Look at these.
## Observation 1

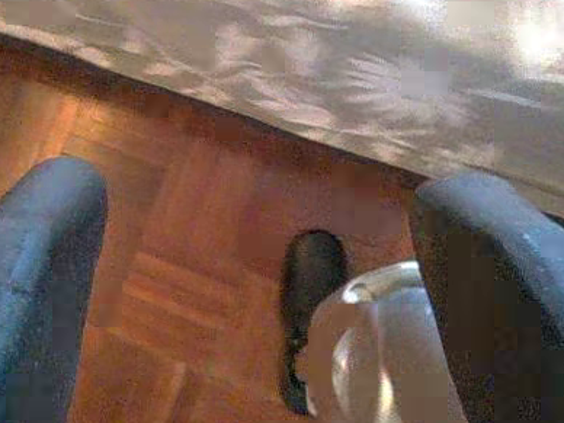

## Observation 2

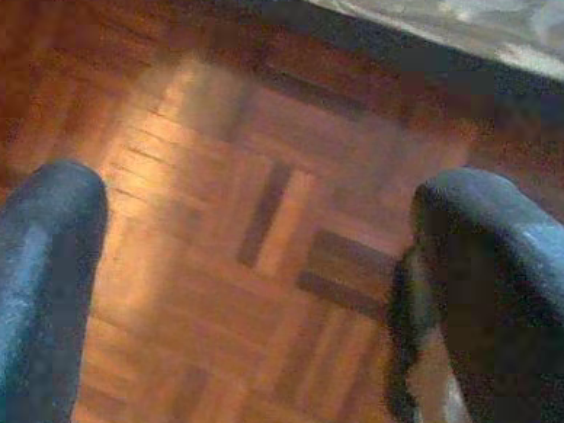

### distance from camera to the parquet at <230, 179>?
65.5 centimeters

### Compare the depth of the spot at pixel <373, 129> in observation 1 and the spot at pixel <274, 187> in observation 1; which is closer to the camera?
the spot at pixel <373, 129> in observation 1

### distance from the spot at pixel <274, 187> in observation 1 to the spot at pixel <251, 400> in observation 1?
24.3 centimeters

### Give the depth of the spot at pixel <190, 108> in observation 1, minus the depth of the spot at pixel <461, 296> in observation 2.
57.4 centimeters

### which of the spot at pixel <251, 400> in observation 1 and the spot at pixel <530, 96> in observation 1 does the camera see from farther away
the spot at pixel <251, 400> in observation 1

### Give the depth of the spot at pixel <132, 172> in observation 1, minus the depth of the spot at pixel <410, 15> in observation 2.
19.6 centimeters

